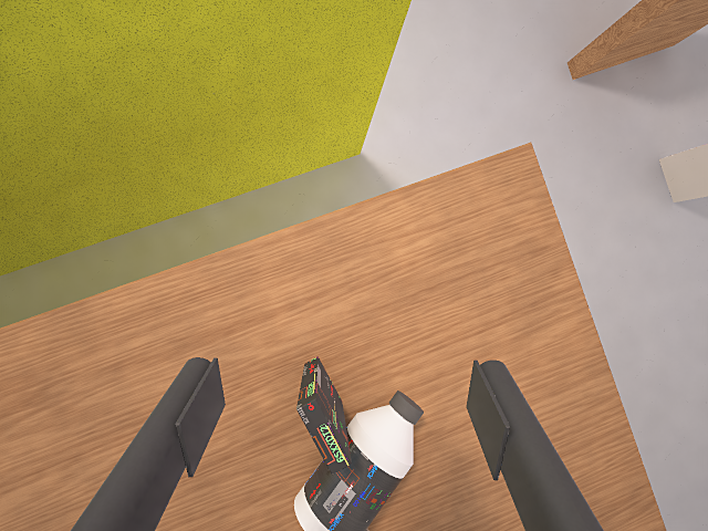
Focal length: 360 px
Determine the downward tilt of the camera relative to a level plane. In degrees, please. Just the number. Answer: 85
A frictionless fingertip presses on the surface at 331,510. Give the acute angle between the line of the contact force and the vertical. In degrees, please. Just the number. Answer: 23
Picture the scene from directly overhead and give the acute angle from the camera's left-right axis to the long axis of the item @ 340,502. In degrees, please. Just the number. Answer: 53
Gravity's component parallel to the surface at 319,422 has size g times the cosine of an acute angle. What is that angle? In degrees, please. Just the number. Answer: 89
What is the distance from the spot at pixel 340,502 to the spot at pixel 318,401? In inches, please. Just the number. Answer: 5
